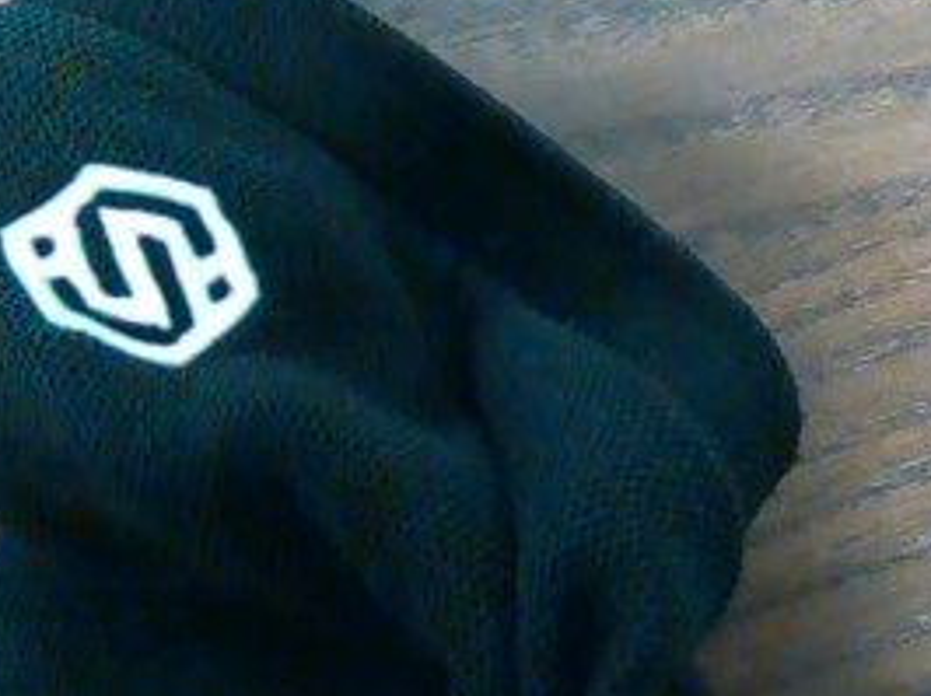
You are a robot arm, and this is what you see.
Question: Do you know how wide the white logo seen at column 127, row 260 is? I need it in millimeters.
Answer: 17 mm

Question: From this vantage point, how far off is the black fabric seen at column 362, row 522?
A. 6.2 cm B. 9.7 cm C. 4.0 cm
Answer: B

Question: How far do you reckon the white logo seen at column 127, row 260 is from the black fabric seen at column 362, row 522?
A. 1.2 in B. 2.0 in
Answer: A

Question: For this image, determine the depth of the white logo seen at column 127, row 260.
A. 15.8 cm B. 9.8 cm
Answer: B

